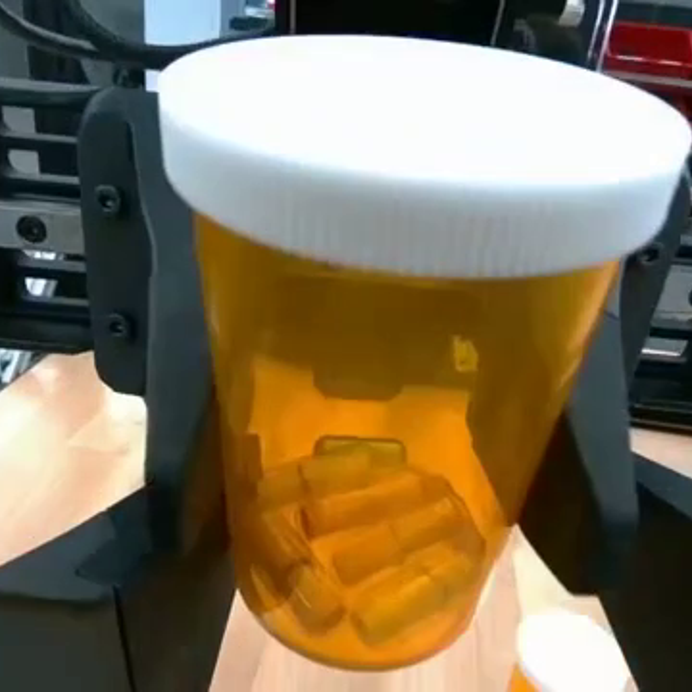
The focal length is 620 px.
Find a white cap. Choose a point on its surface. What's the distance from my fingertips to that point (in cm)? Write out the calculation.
Where the fingertips would meet: pixel (404, 455), depth ≈ 10.9 cm
White cap: pixel (412, 156), depth ≈ 4.6 cm
Ahead = object depth − fingertip depth = 4.6 − 10.9 = -6.3 cm
Right of the fingertips ≈ -0.6 cm
Down from the fingertips ≈ -3.3 cm
Total distance = √(ahead² + right² + down²) = √((-6.3)² + (-0.6)² + (-3.3)²) = 7.1 cm
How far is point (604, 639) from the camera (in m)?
0.267
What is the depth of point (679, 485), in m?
0.081
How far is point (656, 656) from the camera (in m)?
0.078
